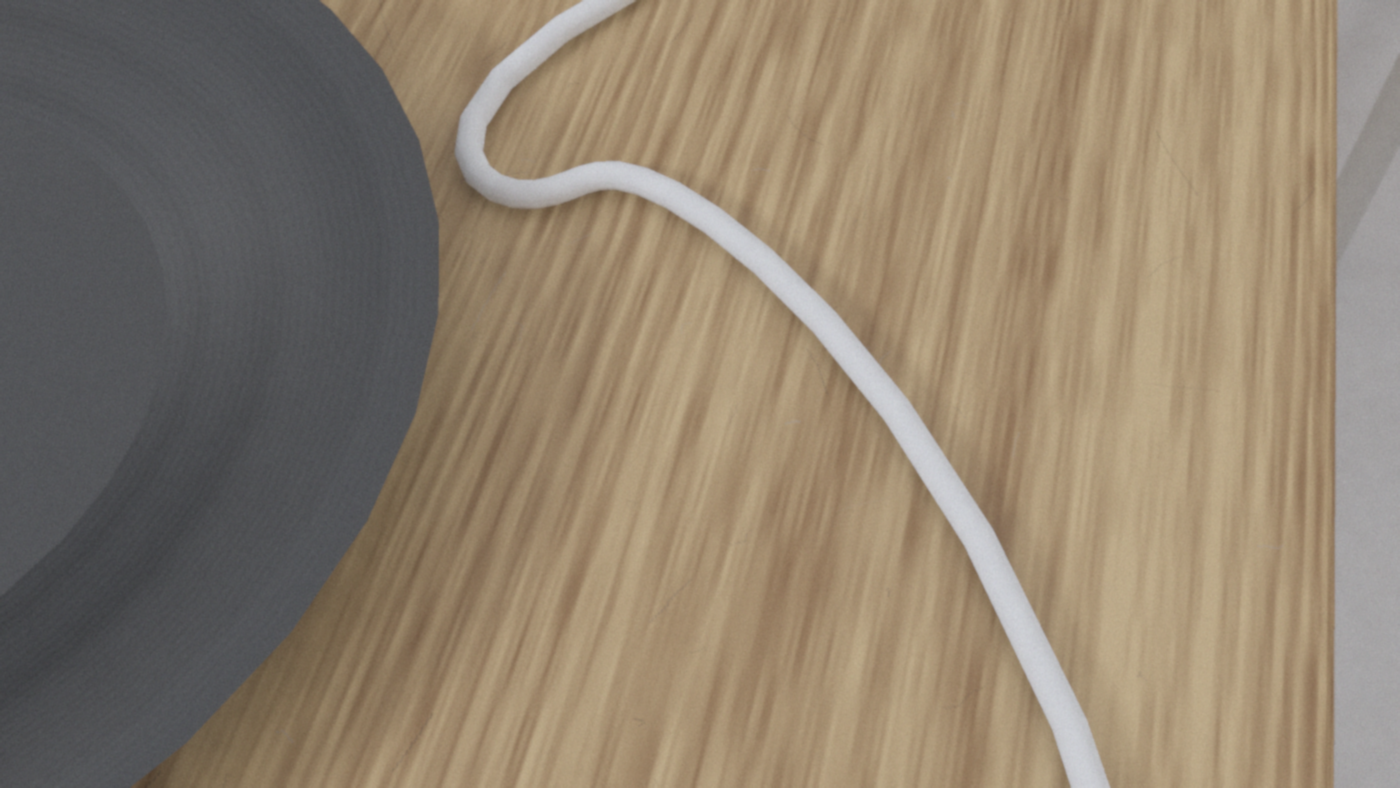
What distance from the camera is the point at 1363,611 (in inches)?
40.13

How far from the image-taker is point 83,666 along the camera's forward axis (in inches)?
9.64

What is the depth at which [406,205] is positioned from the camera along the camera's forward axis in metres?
0.293

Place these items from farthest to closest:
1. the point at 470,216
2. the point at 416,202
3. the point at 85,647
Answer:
the point at 470,216
the point at 416,202
the point at 85,647

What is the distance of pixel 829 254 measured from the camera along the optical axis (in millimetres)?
315

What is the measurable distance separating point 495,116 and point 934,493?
0.130 meters

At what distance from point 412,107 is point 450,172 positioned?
2.2cm

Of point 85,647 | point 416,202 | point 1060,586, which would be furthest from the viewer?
point 416,202

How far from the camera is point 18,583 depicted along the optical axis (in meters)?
0.263

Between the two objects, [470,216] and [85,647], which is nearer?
[85,647]

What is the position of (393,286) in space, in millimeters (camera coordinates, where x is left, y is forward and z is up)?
(55, 283, 19)

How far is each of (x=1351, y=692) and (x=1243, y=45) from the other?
2.438ft

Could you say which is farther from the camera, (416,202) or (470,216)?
(470,216)

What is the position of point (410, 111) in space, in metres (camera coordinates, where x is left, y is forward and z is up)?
(0.062, 0.337, 0.061)

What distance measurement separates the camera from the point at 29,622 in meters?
0.255

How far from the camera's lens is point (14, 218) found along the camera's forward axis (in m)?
0.312

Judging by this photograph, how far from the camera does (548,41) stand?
34.3 centimetres

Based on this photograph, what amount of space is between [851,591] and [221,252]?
137 millimetres

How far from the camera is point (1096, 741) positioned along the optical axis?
0.254 m

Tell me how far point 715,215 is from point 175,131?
0.368 ft

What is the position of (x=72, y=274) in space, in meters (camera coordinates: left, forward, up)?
(0.122, 0.303, 0.023)

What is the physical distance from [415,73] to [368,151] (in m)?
0.047

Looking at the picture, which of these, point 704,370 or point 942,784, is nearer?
point 942,784
